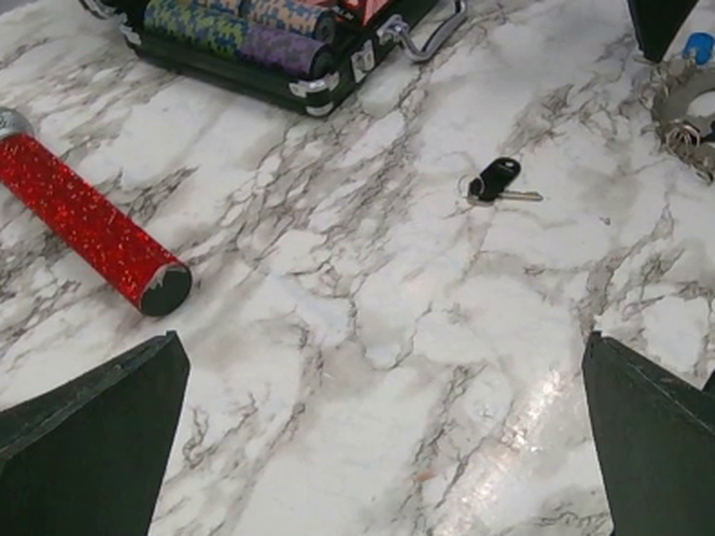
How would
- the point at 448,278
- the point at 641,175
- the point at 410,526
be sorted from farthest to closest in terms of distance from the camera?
1. the point at 641,175
2. the point at 448,278
3. the point at 410,526

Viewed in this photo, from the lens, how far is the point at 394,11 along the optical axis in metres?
0.591

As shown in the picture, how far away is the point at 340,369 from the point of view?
0.418 meters

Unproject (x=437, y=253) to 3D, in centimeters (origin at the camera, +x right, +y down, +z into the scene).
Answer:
(5.4, -1.0, 46.7)

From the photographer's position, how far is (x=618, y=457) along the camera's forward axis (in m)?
0.124

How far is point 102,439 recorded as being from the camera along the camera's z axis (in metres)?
0.113

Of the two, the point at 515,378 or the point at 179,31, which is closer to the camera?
the point at 515,378

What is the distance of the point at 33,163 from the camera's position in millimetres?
498

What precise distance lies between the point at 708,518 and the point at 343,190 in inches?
17.28

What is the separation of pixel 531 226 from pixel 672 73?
0.704 ft

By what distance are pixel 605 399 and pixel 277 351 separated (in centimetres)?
31.3

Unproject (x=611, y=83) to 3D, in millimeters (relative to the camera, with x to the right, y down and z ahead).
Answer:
(209, -152, 566)

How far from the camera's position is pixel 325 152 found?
540 millimetres

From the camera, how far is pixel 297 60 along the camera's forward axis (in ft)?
1.801

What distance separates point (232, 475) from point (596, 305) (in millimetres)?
236

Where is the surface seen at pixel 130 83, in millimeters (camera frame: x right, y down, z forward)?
(-192, -157, 617)

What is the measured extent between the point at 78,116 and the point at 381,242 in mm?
291

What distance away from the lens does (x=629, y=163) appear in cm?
50.6

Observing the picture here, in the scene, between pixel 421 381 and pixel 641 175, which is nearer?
pixel 421 381

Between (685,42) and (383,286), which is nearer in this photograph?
(383,286)

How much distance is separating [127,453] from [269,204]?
0.395m

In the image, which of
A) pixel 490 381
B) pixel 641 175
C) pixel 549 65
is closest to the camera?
pixel 490 381

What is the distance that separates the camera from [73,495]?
0.104m
